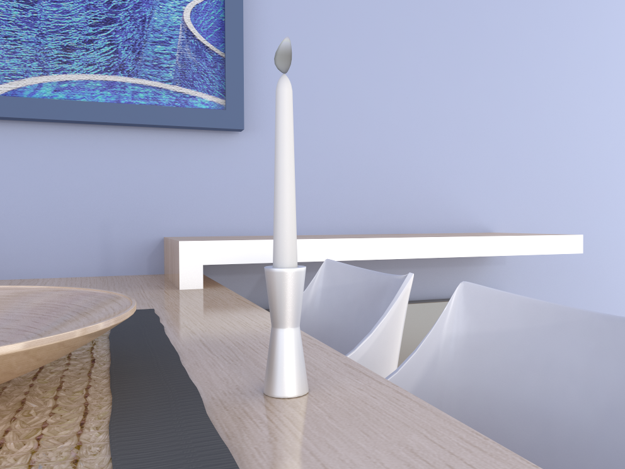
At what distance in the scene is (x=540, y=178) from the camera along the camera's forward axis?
2338 millimetres

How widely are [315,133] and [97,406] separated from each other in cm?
160

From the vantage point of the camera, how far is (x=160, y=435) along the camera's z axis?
0.43 m

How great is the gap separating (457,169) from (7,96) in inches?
61.9

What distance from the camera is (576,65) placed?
2392 millimetres

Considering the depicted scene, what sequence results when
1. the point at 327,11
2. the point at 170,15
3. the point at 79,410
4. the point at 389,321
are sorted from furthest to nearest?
the point at 327,11
the point at 170,15
the point at 389,321
the point at 79,410

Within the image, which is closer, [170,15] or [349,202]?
[170,15]

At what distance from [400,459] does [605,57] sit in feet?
8.42

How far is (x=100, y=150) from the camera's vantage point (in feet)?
5.79

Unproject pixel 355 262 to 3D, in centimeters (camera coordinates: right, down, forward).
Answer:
(16, 10, 206)

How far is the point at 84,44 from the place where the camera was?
1680mm

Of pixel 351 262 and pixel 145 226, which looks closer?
pixel 145 226

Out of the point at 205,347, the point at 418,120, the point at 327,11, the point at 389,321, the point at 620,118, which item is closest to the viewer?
the point at 205,347

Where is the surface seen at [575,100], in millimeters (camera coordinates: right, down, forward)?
(1131, -575, 2394)

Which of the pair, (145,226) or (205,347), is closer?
(205,347)

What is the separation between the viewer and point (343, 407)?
504 mm

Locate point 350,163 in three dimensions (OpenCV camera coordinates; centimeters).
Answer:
(14, -26, 205)

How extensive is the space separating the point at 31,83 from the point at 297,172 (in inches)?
34.2

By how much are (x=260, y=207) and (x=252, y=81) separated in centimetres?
43

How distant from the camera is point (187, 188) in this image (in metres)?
1.86

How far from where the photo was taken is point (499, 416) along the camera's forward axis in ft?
2.59

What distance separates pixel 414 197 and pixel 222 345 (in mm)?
1499

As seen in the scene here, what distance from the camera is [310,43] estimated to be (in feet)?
6.53
